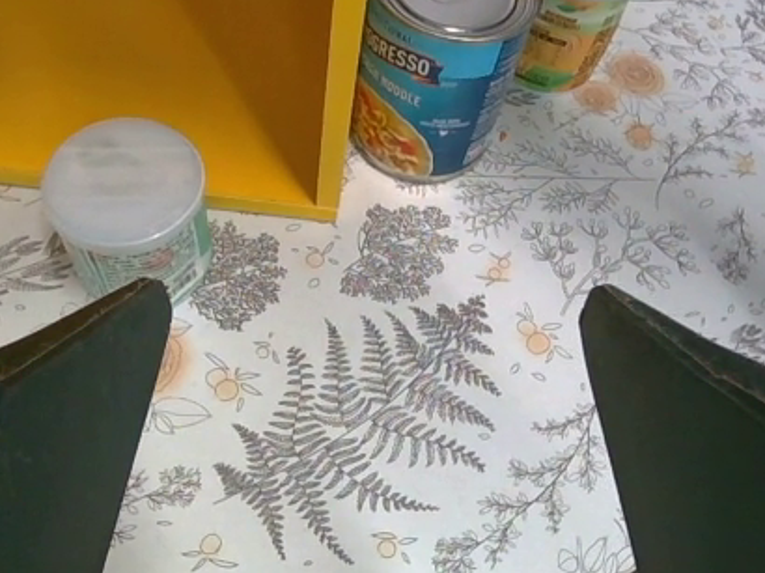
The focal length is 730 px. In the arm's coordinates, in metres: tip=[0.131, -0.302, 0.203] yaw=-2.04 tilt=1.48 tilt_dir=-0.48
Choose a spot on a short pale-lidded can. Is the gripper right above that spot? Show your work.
Short pale-lidded can: pixel (125, 204)
Where the gripper would land: (303, 514)
Error right in the picture ~ -0.086 m
Error up in the picture ~ 0.107 m
Picture right, in the arm's axes = (cos(yaw), sin(yaw)) = (cos(-2.04), sin(-2.04)) = (-0.452, -0.892)
Picture up, in the arm's axes = (-sin(yaw), cos(yaw)) = (0.892, -0.452)
Move = error right * picture right + error up * picture up = -0.086 * (-0.452, -0.892) + 0.107 * (0.892, -0.452) = (0.134, 0.028) m
Target = tip + move = (0.131, -0.302) + (0.134, 0.028) = (0.265, -0.274) m
Length of the move = sqrt(0.134**2 + 0.028**2) = 0.137 m
Lined up (within 0.02 m)? 0.137 >= 0.02, so no
